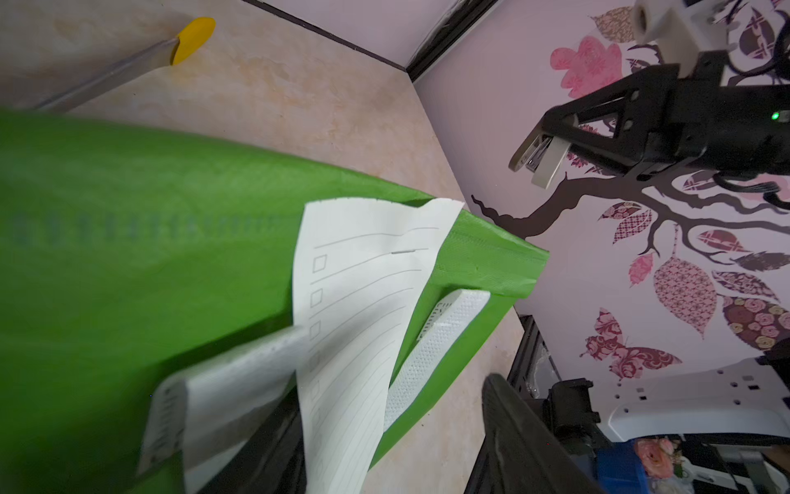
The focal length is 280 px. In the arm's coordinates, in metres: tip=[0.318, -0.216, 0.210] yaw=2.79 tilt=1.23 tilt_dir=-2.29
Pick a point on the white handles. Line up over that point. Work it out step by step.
White handles: at (435, 337)
Where the gripper would land: (218, 421)
Offset right in the picture ≈ 0.060 m
Offset up in the picture ≈ 0.037 m
Picture right, in the arm's axes = (cos(yaw), sin(yaw)) = (cos(2.79), sin(2.79)) = (-0.939, 0.344)
Picture up, in the arm's axes = (-sin(yaw), cos(yaw)) = (-0.344, -0.939)
Move = offset right · picture right + offset up · picture up = 0.060 · (-0.939, 0.344) + 0.037 · (-0.344, -0.939) = (-0.069, -0.014) m
New position = tip + move = (0.318, -0.216) + (-0.069, -0.014) = (0.249, -0.230) m
Length of the move = √((-0.069)² + (-0.014)²) = 0.070 m
Lined up already (within 0.02 m)? 0.070 ≥ 0.02, so no
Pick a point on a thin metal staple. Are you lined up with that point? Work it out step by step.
Thin metal staple: at (403, 252)
Where the gripper would land: (218, 421)
Offset right in the picture ≈ -0.006 m (as if seen from straight overhead; perspective puts the point's pixel right of the landing spot)
Offset up in the picture ≈ 0.047 m
Picture right, in the arm's axes = (cos(yaw), sin(yaw)) = (cos(2.79), sin(2.79)) = (-0.939, 0.344)
Picture up, in the arm's axes = (-sin(yaw), cos(yaw)) = (-0.344, -0.939)
Move = offset right · picture right + offset up · picture up = -0.006 · (-0.939, 0.344) + 0.047 · (-0.344, -0.939) = (-0.011, -0.046) m
New position = tip + move = (0.318, -0.216) + (-0.011, -0.046) = (0.307, -0.262) m
Length of the move = √((-0.011)² + (-0.046)²) = 0.047 m
Lined up (within 0.02 m)? 0.047 ≥ 0.02, so no
